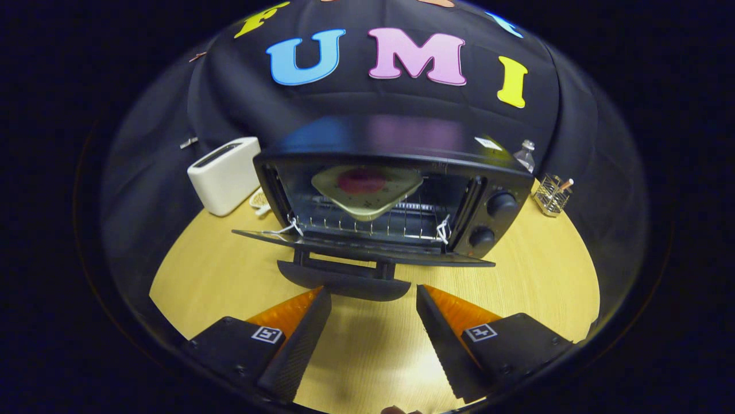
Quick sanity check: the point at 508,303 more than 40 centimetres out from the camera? No.
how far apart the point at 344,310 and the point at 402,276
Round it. The distance from the point at 344,310 to the point at 402,276 is 10 centimetres.
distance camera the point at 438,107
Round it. The image puts the point at 438,107 at a depth of 56 centimetres.
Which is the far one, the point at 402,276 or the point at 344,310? Between the point at 402,276 and the point at 344,310, the more distant from the lens is the point at 402,276.
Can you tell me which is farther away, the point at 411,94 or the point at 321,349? Ranking the point at 411,94 and the point at 321,349 by depth, the farther comes out as the point at 411,94.
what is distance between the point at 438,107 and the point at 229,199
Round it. The Euclidean distance from the point at 438,107 to the point at 229,199 measures 77 centimetres.
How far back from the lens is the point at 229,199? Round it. Seen from the camera, the point at 229,199 lies at a depth of 38 centimetres.
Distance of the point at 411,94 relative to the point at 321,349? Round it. A straight line from the point at 321,349 to the point at 411,94 would be 82 centimetres long.
